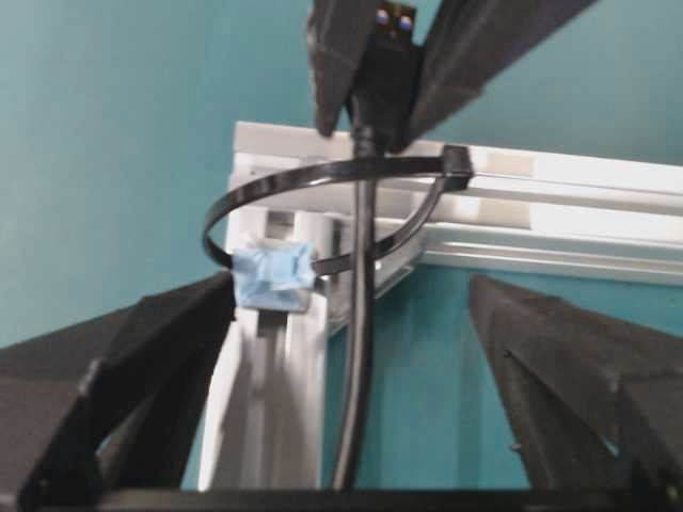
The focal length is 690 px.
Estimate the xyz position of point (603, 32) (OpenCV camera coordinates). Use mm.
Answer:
(106, -93, 276)

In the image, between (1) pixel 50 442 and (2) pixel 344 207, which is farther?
(2) pixel 344 207

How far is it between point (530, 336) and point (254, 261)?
8.6cm

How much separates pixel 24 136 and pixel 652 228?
0.653 ft

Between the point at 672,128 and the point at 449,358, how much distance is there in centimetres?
13.1

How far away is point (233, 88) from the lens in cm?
24.2

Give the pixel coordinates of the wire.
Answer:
(363, 321)

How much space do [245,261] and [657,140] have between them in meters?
0.169

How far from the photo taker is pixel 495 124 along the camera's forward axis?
0.250 m

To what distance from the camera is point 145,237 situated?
21.5 cm

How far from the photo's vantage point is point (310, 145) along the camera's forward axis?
20.3 cm

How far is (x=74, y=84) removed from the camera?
234mm

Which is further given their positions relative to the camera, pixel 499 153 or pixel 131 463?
pixel 499 153

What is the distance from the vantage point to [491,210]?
203 mm

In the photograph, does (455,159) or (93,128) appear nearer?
(455,159)

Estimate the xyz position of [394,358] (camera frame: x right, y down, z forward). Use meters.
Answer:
(0.017, 0.028, 0.211)

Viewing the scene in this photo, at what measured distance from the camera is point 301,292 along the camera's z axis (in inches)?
7.06

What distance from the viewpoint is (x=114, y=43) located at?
0.243 metres
